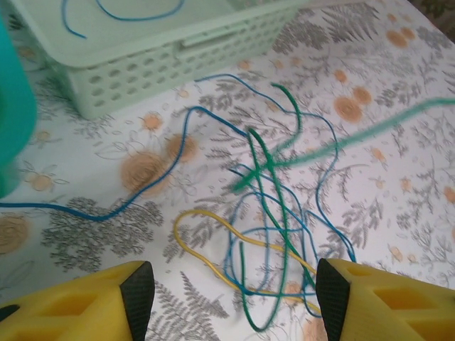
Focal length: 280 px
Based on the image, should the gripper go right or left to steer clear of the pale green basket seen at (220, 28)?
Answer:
Right.
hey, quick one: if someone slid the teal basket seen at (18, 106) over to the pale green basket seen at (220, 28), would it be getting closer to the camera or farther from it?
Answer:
Farther.
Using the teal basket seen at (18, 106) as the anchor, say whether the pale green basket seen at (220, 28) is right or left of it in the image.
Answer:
Right.
